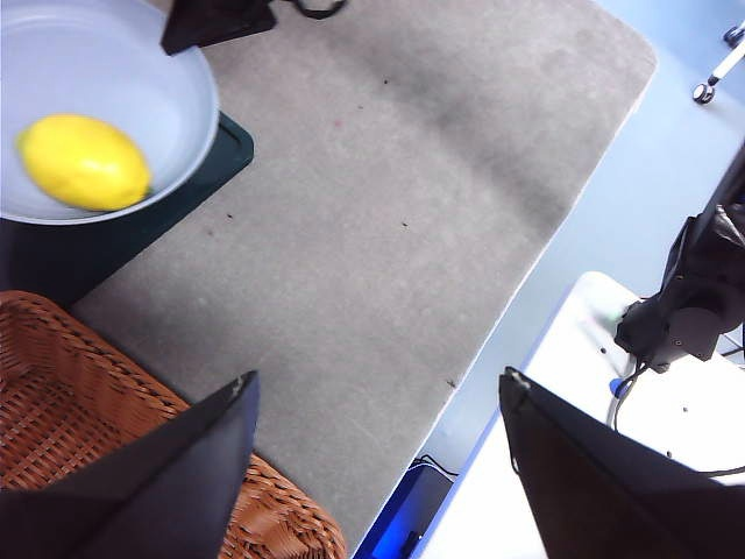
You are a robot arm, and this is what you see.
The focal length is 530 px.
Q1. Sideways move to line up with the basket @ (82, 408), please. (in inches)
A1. left: 8.4 inches

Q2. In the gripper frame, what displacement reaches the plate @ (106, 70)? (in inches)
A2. left: 8.4 inches, then up: 3.2 inches, then forward: 12.9 inches

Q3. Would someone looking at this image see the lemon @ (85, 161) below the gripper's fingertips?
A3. no

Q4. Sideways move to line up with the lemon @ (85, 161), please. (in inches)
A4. left: 7.9 inches

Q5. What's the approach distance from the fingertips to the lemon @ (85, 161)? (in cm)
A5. 25.1 centimeters

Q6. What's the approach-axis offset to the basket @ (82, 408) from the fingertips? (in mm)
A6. 207 millimeters

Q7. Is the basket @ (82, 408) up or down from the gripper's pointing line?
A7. down

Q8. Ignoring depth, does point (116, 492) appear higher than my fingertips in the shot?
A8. no

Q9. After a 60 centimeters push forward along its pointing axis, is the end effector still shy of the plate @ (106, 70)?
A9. no

